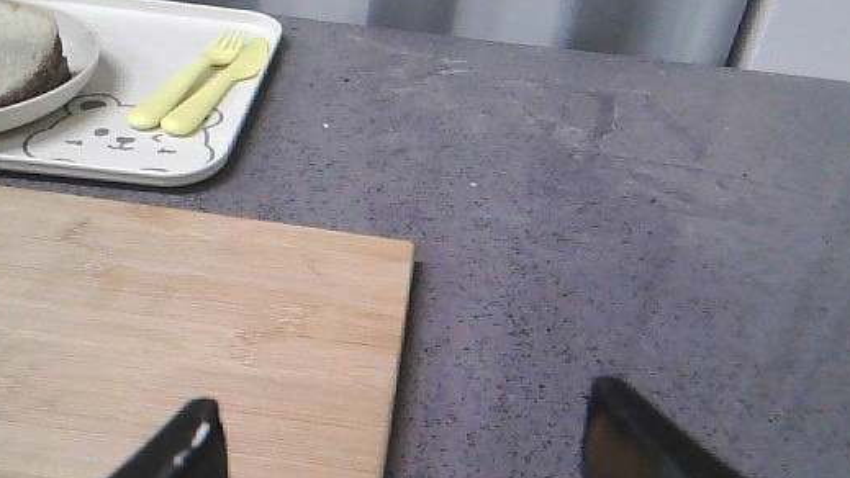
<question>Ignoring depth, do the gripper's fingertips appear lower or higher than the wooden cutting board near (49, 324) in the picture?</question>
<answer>lower</answer>
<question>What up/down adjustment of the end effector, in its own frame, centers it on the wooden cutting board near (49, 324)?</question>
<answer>down by 9.6 centimetres</answer>
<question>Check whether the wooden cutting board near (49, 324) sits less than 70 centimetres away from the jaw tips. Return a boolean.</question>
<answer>true</answer>
